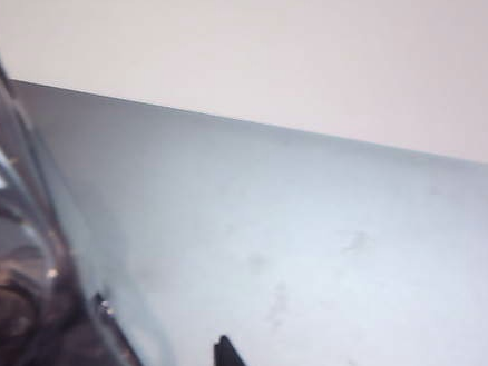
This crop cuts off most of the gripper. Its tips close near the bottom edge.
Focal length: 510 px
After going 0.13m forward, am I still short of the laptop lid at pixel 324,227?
no
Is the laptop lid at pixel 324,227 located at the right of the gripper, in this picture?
yes
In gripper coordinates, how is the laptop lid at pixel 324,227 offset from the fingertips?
right 0.055m; down 0.030m; forward 0.075m
